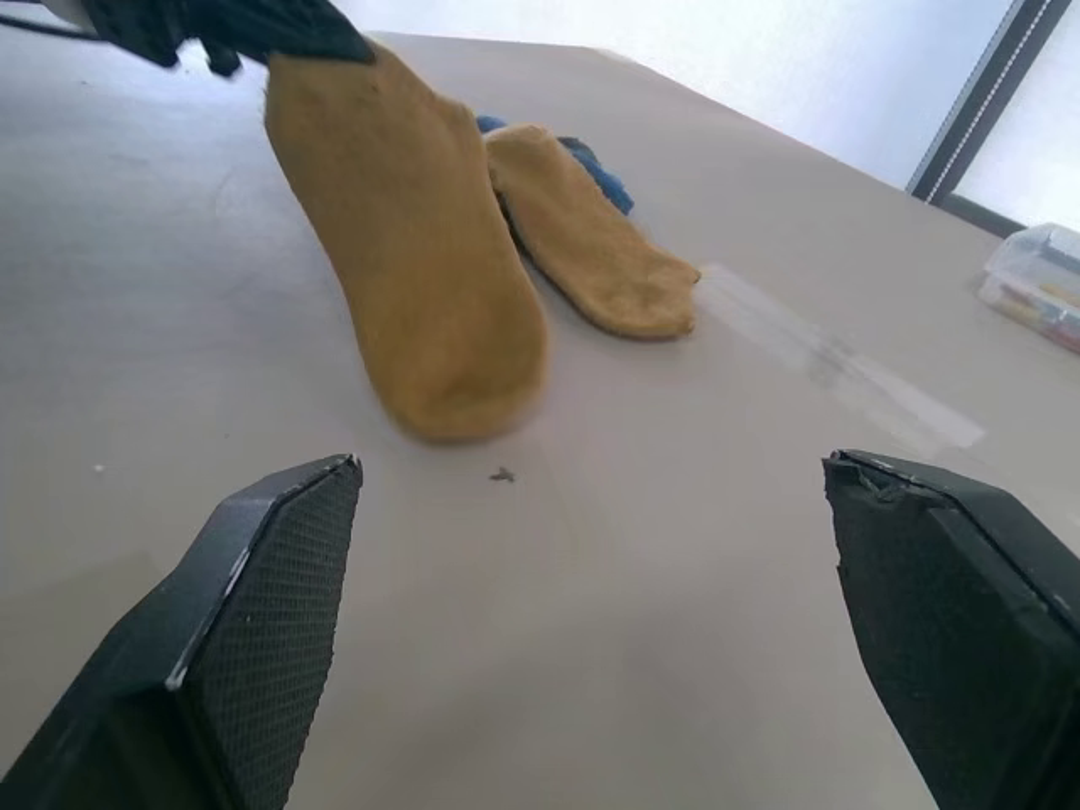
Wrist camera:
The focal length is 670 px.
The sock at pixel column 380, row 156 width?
6.4 centimeters
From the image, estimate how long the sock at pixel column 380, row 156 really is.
13.8 centimeters
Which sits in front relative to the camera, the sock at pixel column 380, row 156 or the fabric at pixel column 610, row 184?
the sock
